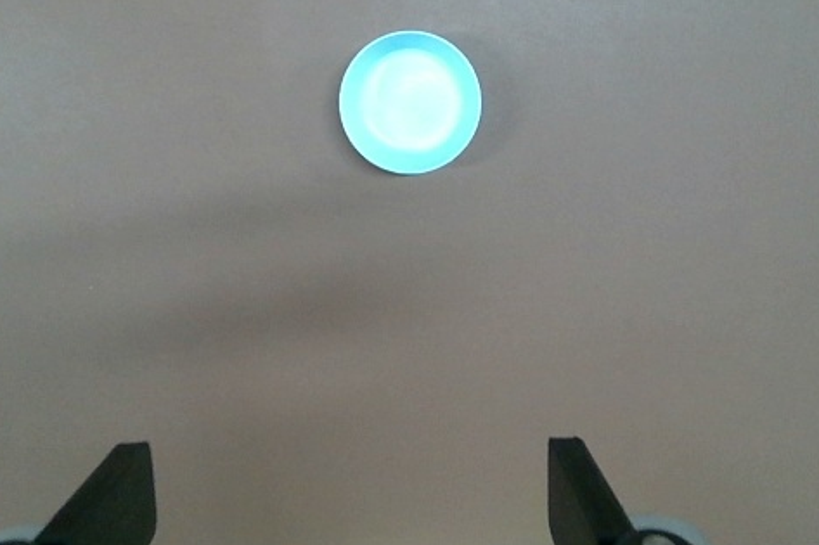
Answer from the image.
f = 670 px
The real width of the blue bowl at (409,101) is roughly 12.3 cm.
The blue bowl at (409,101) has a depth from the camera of 60.6 cm.
